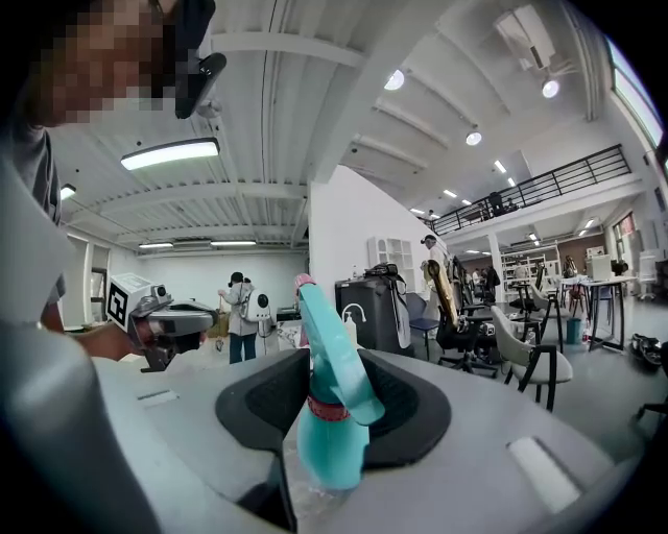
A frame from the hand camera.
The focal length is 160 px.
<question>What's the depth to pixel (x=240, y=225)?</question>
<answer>About 3.52 meters.</answer>
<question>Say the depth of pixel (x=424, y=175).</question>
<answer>About 6.17 meters.</answer>
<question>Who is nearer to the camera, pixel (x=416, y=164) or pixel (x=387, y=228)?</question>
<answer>Pixel (x=387, y=228).</answer>
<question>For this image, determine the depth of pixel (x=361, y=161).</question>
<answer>About 5.54 meters.</answer>
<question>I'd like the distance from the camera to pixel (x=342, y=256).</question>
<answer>About 2.79 meters.</answer>
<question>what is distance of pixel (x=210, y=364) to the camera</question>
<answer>About 2.02 meters.</answer>
